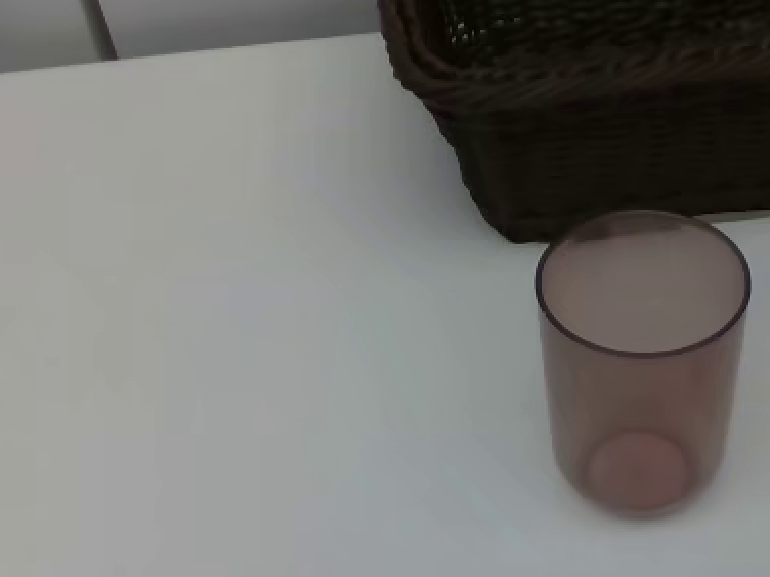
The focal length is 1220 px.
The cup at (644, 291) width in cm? 6.4
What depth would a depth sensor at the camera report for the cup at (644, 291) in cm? 43.0
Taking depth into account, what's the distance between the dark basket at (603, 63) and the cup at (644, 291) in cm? 9.7
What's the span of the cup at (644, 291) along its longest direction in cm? 10.9
